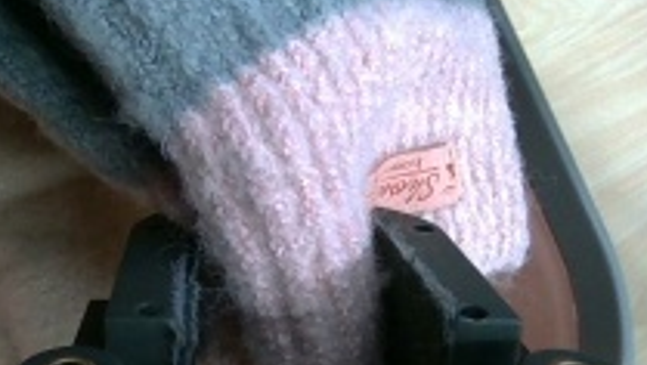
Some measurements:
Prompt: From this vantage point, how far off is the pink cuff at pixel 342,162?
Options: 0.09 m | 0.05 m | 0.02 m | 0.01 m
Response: 0.09 m

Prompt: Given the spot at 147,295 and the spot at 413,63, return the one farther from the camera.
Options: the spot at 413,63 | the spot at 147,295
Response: the spot at 413,63

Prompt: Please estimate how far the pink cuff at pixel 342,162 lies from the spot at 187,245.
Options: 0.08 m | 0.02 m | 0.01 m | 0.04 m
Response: 0.02 m

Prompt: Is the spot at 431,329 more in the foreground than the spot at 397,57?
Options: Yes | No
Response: Yes

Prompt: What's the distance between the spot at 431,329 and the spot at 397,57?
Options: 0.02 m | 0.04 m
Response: 0.04 m

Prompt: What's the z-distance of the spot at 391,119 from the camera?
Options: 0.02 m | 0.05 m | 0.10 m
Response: 0.10 m

